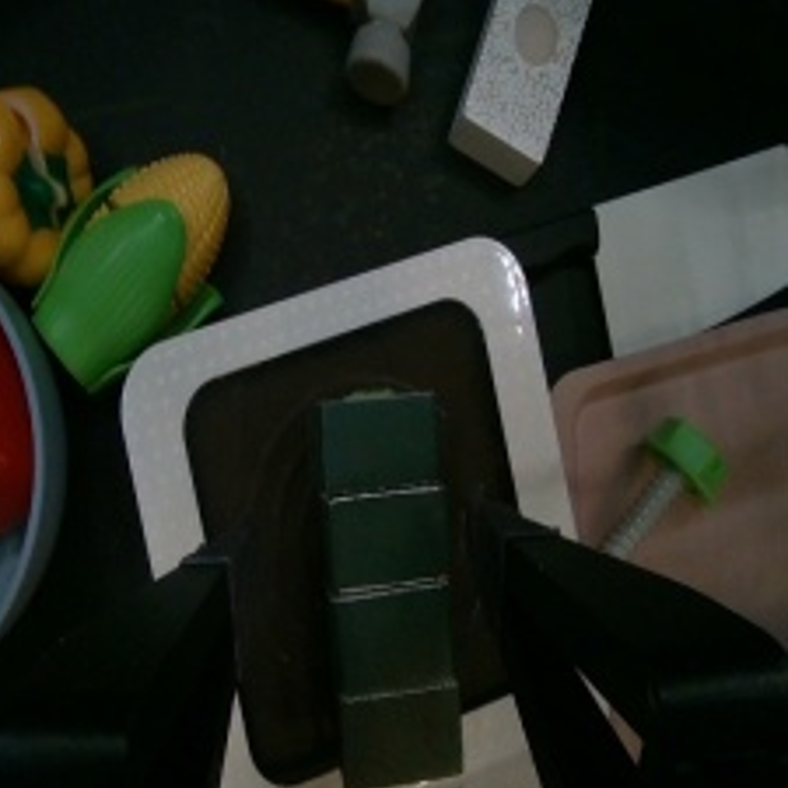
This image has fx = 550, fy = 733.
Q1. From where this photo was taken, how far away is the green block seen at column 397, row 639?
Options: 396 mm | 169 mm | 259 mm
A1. 169 mm

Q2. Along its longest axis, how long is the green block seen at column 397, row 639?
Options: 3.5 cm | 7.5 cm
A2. 3.5 cm

